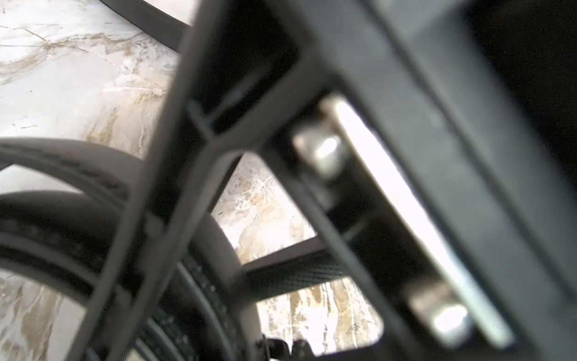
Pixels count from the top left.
Camera-to-point x=64, y=325 range? Measure in m. 0.165 m
How far into the scene is point x=139, y=104, counting from the camera? Measure in m. 0.250 m
Depth of point x=5, y=48 from the viewer? Measure in m. 0.243 m
